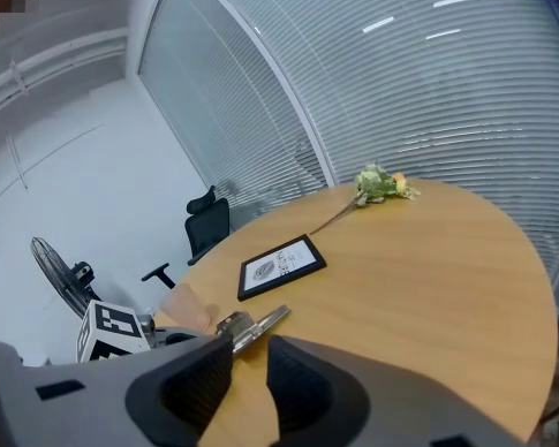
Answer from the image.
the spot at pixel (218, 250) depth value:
71.7 centimeters
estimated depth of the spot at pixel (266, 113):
82.9 centimeters
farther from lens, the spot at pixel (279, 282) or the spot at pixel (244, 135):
the spot at pixel (244, 135)
